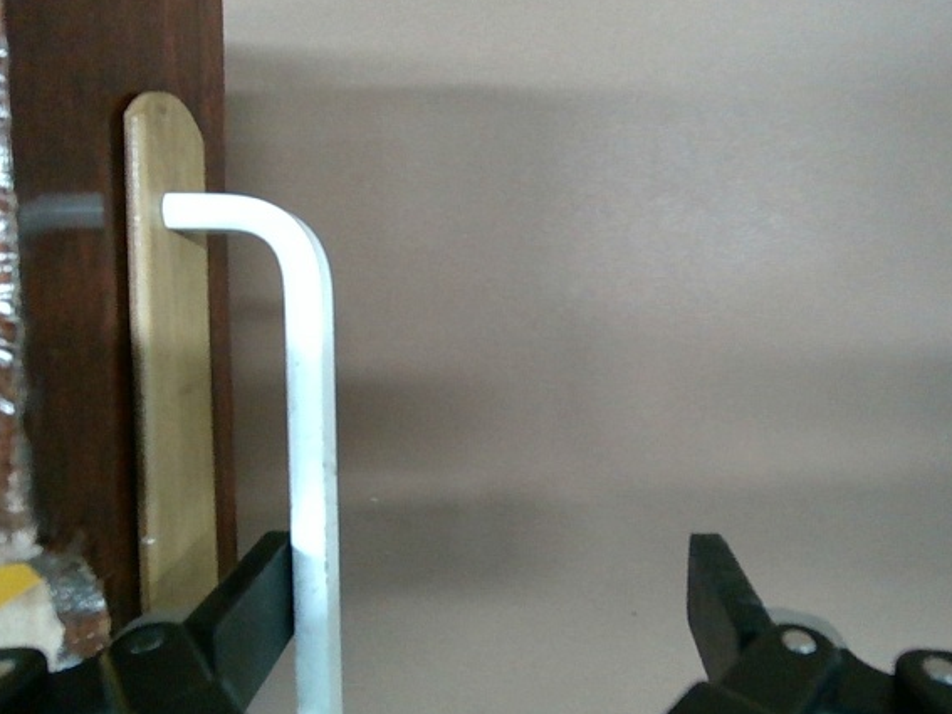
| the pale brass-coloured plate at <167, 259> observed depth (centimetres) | 14.0 |
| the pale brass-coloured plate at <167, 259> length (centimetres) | 11.4 |
